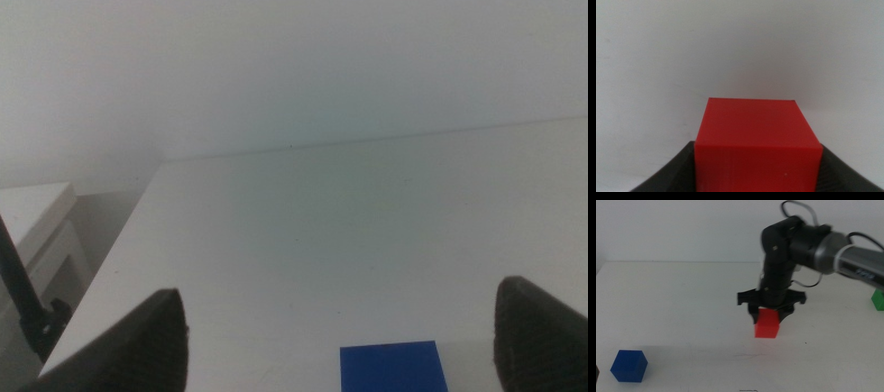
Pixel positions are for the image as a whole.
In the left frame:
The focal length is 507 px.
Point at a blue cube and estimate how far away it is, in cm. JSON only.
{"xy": [392, 365], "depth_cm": 25.7}
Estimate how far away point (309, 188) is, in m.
0.543
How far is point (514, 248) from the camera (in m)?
0.416
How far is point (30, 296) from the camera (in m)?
0.473
